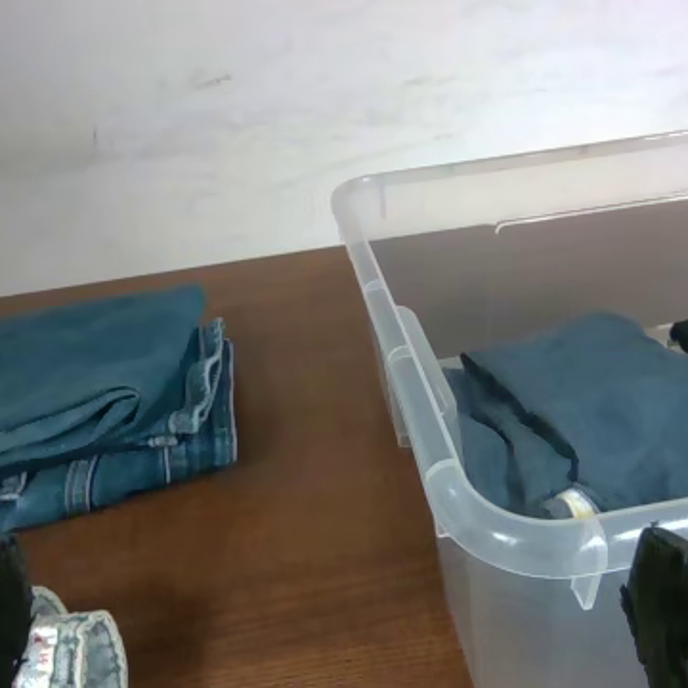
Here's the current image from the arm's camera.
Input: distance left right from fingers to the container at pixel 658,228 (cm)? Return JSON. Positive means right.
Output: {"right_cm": 20.6}
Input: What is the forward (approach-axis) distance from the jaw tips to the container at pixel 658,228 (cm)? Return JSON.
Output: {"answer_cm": 31.7}
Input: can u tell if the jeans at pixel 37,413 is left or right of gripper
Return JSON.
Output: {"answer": "left"}
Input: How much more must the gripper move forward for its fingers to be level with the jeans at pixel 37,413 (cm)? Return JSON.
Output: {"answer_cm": 20.7}
